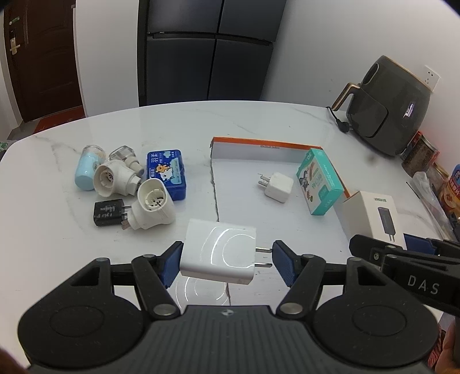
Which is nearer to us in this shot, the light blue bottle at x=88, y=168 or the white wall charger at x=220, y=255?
The white wall charger
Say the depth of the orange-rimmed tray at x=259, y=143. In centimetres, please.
38.1 cm
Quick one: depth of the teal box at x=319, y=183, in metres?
0.325 m
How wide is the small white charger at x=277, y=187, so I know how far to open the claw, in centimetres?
5.5 cm
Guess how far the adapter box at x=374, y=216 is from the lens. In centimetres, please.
15.0 cm
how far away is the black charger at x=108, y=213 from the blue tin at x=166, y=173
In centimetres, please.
10.5 cm
